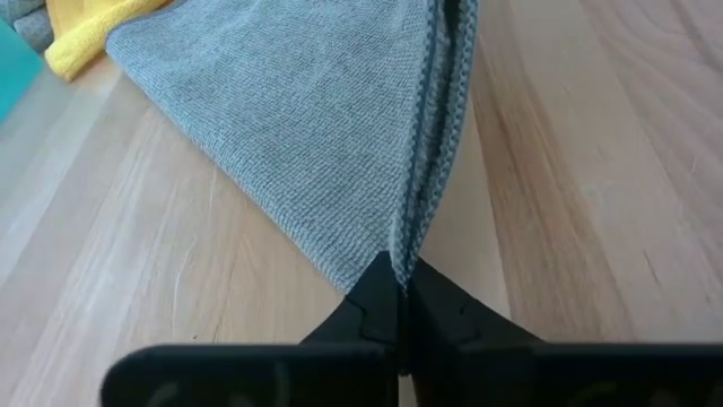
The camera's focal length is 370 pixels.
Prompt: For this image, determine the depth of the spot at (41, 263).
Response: 17.3cm.

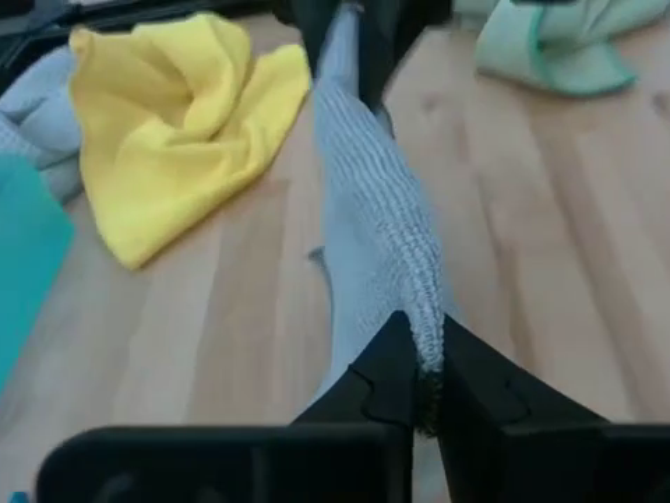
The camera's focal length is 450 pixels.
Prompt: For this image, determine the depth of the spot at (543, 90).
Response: 35.5cm.

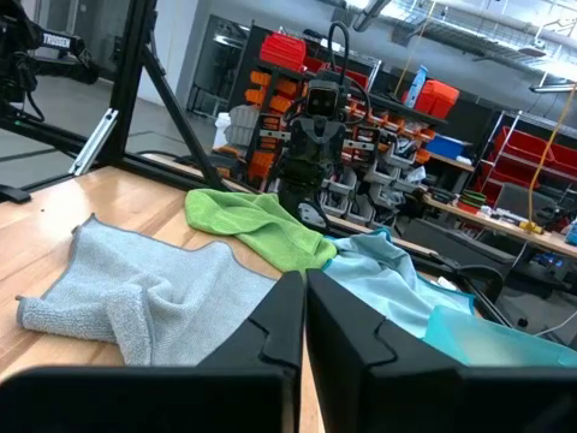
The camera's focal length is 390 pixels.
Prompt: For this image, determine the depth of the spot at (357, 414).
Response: 6.5cm.

